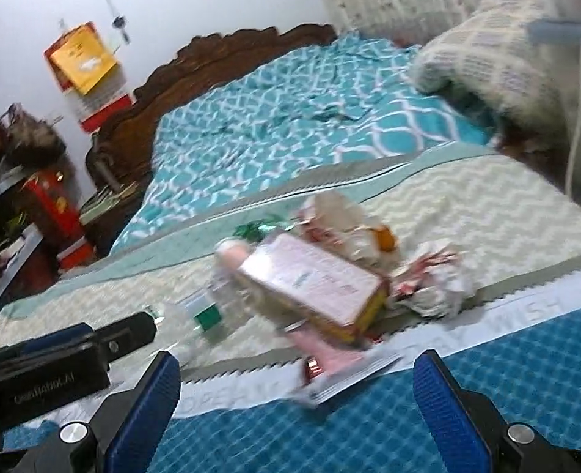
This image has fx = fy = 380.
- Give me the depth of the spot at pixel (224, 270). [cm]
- 39.8 centimetres.
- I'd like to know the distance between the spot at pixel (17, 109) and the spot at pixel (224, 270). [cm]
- 236.7 centimetres.
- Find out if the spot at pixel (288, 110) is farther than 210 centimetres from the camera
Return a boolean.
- False
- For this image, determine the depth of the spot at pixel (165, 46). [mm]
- 2079 millimetres.
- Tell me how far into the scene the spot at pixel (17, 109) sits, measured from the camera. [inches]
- 72.3 inches.
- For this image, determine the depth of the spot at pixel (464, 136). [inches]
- 26.9 inches.
